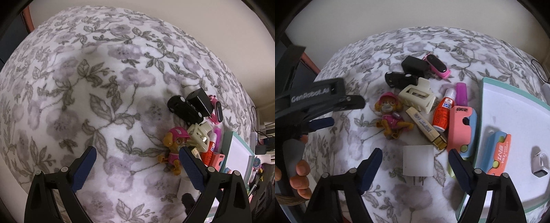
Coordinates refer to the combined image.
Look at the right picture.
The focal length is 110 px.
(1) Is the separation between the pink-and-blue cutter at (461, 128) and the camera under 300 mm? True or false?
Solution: True.
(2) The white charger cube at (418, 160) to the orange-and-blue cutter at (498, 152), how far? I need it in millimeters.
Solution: Approx. 114 mm.
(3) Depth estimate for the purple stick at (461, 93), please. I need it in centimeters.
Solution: Approx. 17 cm.
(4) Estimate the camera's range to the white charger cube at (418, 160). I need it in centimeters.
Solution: Approx. 13 cm.
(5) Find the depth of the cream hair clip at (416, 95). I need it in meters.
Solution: Approx. 0.17 m.
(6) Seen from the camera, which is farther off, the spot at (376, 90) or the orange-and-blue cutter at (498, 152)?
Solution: The spot at (376, 90).
